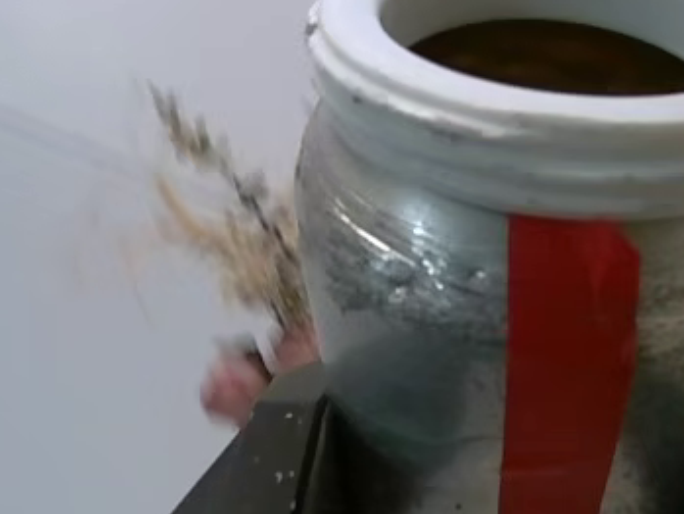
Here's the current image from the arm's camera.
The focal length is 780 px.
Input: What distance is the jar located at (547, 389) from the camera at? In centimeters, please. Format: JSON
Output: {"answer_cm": 6.0}
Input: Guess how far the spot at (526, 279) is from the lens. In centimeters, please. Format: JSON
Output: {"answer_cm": 5.6}
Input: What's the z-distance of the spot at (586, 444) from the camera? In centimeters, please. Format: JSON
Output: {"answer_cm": 6.2}
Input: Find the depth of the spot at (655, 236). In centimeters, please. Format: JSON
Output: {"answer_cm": 5.5}
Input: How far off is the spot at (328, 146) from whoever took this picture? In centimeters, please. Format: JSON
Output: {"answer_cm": 6.6}
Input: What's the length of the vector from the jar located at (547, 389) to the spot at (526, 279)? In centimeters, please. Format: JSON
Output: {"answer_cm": 1.0}
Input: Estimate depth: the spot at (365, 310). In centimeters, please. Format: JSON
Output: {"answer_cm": 6.4}
